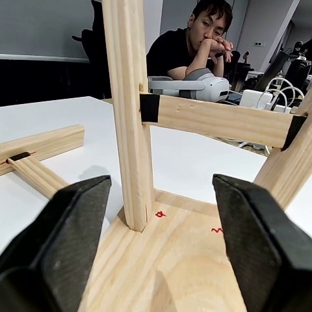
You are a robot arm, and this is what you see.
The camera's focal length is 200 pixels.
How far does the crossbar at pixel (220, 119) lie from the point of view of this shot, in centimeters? 14.6 centimeters.
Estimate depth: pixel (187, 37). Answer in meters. 1.084 meters.
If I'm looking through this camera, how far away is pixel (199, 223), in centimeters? 19.0 centimeters.
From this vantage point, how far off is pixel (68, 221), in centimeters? 6.1 centimeters.
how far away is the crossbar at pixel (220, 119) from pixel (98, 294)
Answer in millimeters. 148 millimeters.
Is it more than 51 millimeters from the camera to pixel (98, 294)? Yes.
